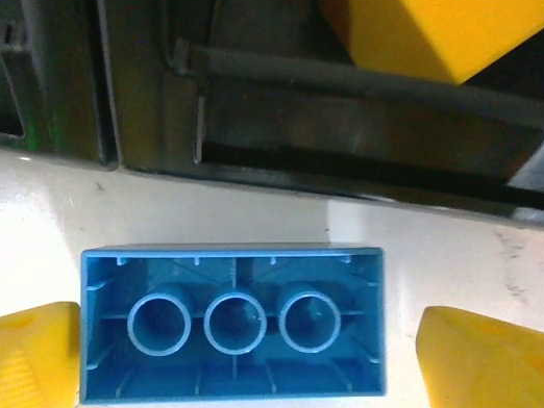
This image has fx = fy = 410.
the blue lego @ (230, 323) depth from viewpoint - 4 in.
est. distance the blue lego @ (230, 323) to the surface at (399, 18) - 3 in.
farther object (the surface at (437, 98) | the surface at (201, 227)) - The surface at (201, 227).
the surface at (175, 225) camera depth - 4 in.
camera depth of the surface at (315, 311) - 4 in.
